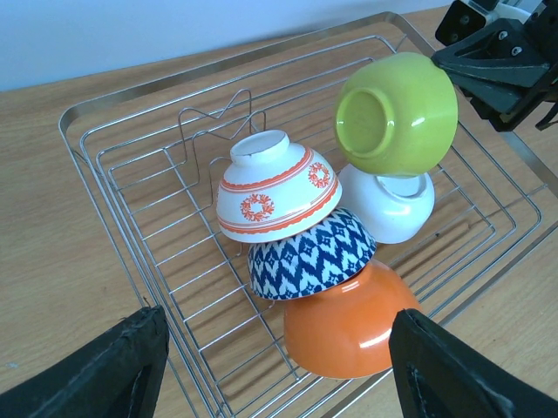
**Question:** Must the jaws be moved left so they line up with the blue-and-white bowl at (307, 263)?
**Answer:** No

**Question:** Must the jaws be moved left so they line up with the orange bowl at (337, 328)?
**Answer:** No

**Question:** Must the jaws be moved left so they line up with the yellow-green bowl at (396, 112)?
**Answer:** No

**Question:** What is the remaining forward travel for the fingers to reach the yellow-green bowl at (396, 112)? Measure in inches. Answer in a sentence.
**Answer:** The along-axis distance from the fingertips to the yellow-green bowl at (396, 112) works out to 7.5 in.

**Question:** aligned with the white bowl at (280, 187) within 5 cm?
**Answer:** Yes

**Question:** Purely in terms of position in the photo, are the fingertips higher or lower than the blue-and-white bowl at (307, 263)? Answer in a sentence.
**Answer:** The fingertips are lower in the photo.

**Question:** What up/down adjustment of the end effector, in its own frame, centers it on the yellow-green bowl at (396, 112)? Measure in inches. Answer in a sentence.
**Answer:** In the gripper's frame, the vertical correction needed to align with the yellow-green bowl at (396, 112) is 0.9 in up.

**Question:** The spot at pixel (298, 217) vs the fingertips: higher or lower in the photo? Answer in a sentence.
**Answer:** The spot at pixel (298, 217) is higher in the photo.

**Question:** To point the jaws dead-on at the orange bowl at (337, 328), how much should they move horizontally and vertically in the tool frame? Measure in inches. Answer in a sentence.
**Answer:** The in-plane displacement from the gripper axis to the orange bowl at (337, 328) amounts to 1.6 in right and 4.3 in down.

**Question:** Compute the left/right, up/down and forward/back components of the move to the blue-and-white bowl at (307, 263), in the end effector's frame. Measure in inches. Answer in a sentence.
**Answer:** In the end effector's own frame, reaching the blue-and-white bowl at (307, 263) takes a move of 0.8 in right, 2.9 in down and 5.3 in forward.

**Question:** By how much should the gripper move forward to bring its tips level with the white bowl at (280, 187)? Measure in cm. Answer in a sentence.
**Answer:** The white bowl at (280, 187) lies ahead of the gripper tips, along the gripper axis, by 16.3 cm.

